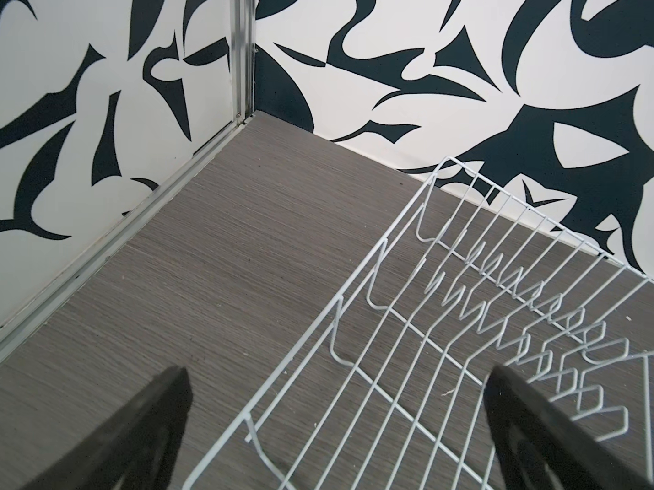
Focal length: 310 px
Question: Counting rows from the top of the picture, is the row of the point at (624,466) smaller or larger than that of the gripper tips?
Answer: Larger

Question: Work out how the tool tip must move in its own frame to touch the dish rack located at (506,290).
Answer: Right 10.3 inches; down 8.4 inches; forward 11.6 inches

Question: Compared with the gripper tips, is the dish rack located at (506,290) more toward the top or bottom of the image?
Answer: Top

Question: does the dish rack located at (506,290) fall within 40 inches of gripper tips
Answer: Yes

